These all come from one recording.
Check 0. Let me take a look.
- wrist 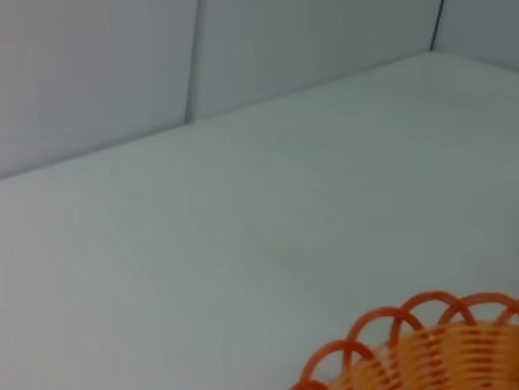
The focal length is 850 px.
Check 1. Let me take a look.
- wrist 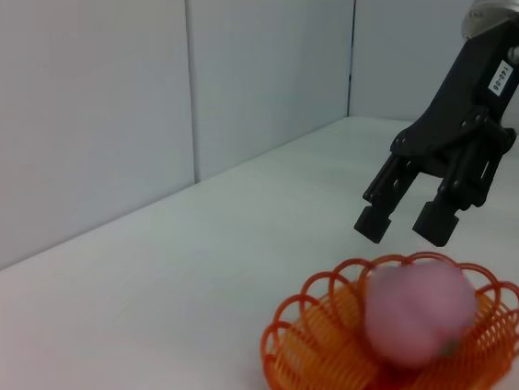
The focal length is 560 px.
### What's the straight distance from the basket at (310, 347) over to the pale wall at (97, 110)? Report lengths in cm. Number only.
29

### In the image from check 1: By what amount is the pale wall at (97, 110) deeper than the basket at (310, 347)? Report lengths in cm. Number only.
17

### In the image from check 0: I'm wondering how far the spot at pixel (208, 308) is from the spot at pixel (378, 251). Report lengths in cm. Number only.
12

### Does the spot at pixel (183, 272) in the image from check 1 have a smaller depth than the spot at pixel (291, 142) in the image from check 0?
yes

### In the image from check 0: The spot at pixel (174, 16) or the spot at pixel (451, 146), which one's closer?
spot at pixel (174, 16)

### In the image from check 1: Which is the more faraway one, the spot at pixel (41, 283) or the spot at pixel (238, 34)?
spot at pixel (238, 34)

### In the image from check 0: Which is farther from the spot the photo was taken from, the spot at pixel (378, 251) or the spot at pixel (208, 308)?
spot at pixel (378, 251)

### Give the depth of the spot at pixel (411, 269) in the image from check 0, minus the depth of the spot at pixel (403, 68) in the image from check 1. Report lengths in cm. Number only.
-40

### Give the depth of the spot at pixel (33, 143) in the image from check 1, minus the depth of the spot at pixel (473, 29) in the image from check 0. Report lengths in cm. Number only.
-41

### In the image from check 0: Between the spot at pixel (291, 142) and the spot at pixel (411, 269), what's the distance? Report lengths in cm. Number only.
17

